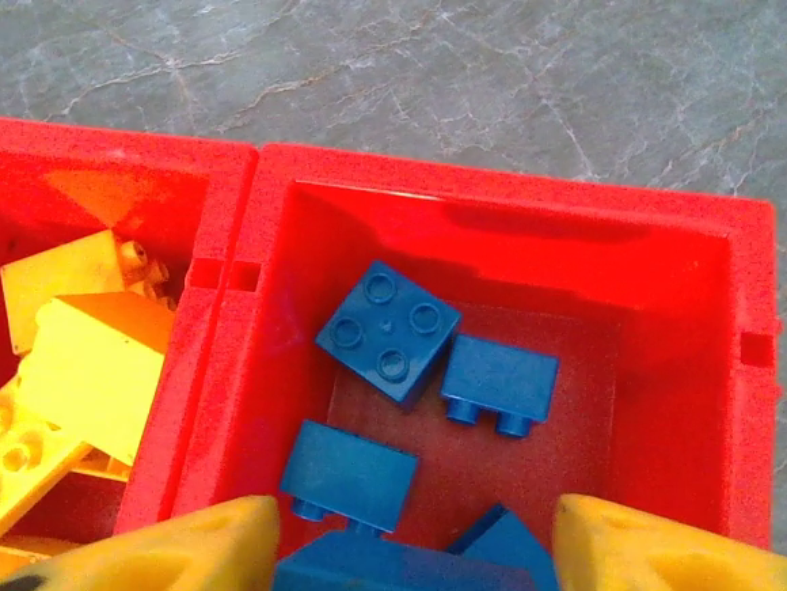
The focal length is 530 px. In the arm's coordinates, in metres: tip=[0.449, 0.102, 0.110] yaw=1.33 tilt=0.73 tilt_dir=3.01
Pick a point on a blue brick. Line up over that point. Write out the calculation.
Blue brick: pixel (338, 472)
Where the gripper would land: (442, 497)
Gap right in the image ≈ -0.024 m
Gap up in the image ≈ 0.007 m
Image right, in the arm's axes = (cos(yaw), sin(yaw)) = (cos(1.33), sin(1.33)) = (0.238, 0.971)
Image up, in the arm's axes = (-sin(yaw), cos(yaw)) = (-0.971, 0.238)
Move = gap right × image right + gap up × image up = -0.024 × (0.238, 0.971) + 0.007 × (-0.971, 0.238) = (-0.013, -0.022) m
Goal = tip + move = (0.449, 0.102) + (-0.013, -0.022) = (0.436, 0.080) m
Length of the move = √((-0.013)² + (-0.022)²) = 0.026 m
Lined up before moving (within 0.02 m)? 0.026 ≥ 0.02, so no
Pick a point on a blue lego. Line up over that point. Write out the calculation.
Blue lego: pixel (390, 329)
Where the gripper would land: (442, 497)
Gap right in the image ≈ -0.012 m
Gap up in the image ≈ 0.046 m
Image right, in the arm's axes = (cos(yaw), sin(yaw)) = (cos(1.33), sin(1.33)) = (0.238, 0.971)
Image up, in the arm's axes = (-sin(yaw), cos(yaw)) = (-0.971, 0.238)
Move = gap right × image right + gap up × image up = -0.012 × (0.238, 0.971) + 0.046 × (-0.971, 0.238) = (-0.048, -0.001) m
Goal = tip + move = (0.449, 0.102) + (-0.048, -0.001) = (0.401, 0.101) m
Length of the move = √((-0.048)² + (-0.001)²) = 0.048 m
Lined up before moving (within 0.02 m)? 0.048 ≥ 0.02, so no
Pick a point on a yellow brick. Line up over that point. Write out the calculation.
Yellow brick: pixel (91, 370)
Where the gripper would land: (442, 497)
Gap right in the image ≈ -0.086 m
Gap up in the image ≈ 0.032 m
Image right, in the arm's axes = (cos(yaw), sin(yaw)) = (cos(1.33), sin(1.33)) = (0.238, 0.971)
Image up, in the arm's axes = (-sin(yaw), cos(yaw)) = (-0.971, 0.238)
Move = gap right × image right + gap up × image up = -0.086 × (0.238, 0.971) + 0.032 × (-0.971, 0.238) = (-0.052, -0.076) m
Goal = tip + move = (0.449, 0.102) + (-0.052, -0.076) = (0.397, 0.026) m
Length of the move = √((-0.052)² + (-0.076)²) = 0.092 m
Lined up before moving (within 0.02 m)? 0.092 ≥ 0.02, so no
